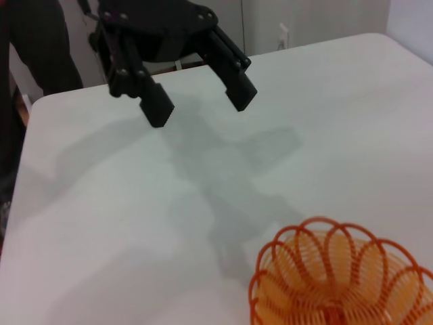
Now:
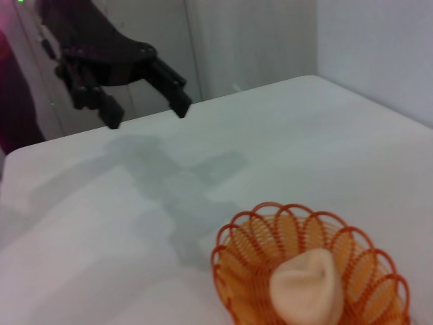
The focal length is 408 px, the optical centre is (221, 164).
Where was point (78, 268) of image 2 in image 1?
[100, 255]
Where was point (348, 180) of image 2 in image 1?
[413, 182]
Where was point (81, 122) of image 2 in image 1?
hidden
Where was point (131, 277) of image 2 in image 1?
[156, 275]
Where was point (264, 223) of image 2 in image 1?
[313, 240]
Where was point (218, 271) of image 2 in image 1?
[256, 306]
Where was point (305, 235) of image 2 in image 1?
[361, 263]
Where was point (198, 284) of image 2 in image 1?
[229, 296]
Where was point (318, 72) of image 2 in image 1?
[387, 29]
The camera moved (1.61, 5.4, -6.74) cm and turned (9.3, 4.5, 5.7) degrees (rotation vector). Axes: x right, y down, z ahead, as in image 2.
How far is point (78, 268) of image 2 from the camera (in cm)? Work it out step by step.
Same point in image 1: (100, 255)
Lens distortion: small
Corrected for the turn = (100, 255) rotated by (-9.3, -4.5, -5.7) degrees = (70, 346)
Parallax in y = 346 - 268 = 78 px
Pixels from centre = 346 - 164 = 182 px
Depth = (focal length * move down - pixels from centre * move ahead) / parallax = (408 * 5.4 - 182 * (-6.74)) / 78 = (2203.2 - (-1226.68)) / 78 = 3429.88 / 78 = 44.0 cm
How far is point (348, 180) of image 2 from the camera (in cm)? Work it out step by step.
Same point in image 1: (413, 182)
Lens distortion: small
Corrected for the turn = (413, 182) rotated by (-9.3, -4.5, -5.7) degrees = (382, 230)
Parallax in y = 230 - 180 = 50 px
Pixels from centre = 230 - 164 = 66 px
Depth = (focal length * move down - pixels from centre * move ahead) / parallax = (408 * 5.4 - 66 * (-6.74)) / 50 = (2203.2 - (-444.84)) / 50 = 2648.04 / 50 = 53.0 cm
